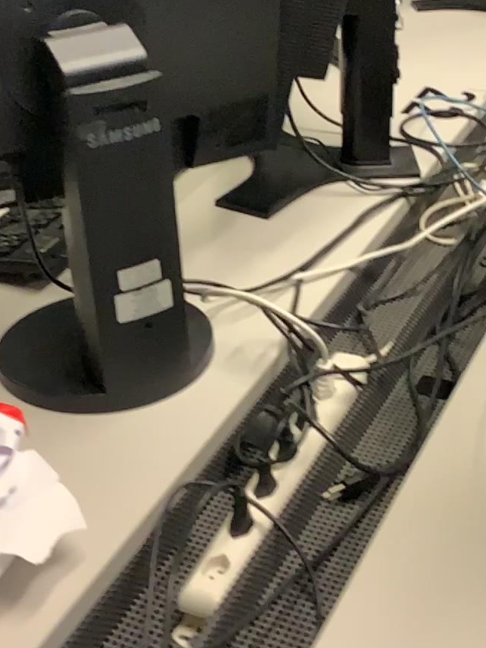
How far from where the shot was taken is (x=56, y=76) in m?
1.14

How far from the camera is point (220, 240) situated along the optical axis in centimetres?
159

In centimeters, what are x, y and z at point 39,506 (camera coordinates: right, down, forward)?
(-18, 16, 105)

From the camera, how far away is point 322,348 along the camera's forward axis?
4.65 ft

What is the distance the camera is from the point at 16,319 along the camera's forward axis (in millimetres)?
1442

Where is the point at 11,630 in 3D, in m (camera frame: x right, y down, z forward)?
(-0.19, 0.25, 1.00)

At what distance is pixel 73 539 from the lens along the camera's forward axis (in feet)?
3.57

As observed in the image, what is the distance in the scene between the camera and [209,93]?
4.37 feet

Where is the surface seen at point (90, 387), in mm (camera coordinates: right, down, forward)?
(-160, 65, 1268)

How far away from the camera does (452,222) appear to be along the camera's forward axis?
1740 mm

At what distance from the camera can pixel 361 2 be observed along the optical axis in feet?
4.95

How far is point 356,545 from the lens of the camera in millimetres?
1198
